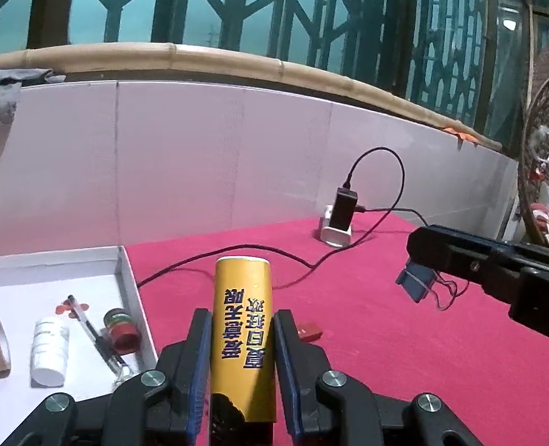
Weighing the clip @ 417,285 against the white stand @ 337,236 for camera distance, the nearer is the clip.
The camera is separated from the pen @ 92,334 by 269 mm.
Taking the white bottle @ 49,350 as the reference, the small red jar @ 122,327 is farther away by 57 mm.
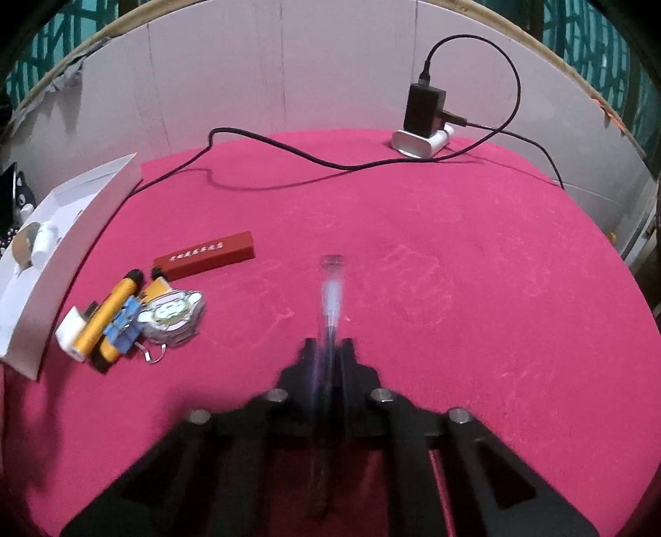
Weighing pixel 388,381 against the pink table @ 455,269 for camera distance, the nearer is pixel 388,381.
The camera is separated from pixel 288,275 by 163 mm.
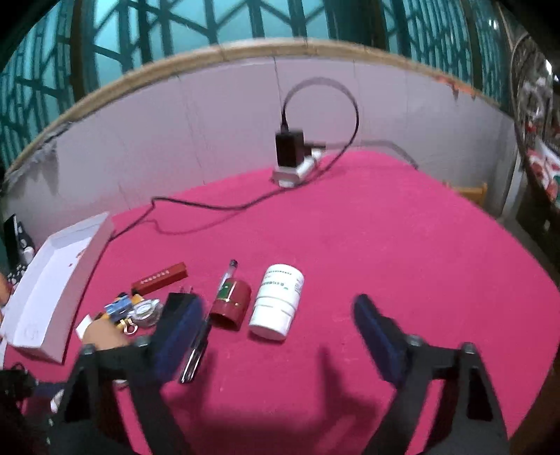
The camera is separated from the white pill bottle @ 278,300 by 163 mm.
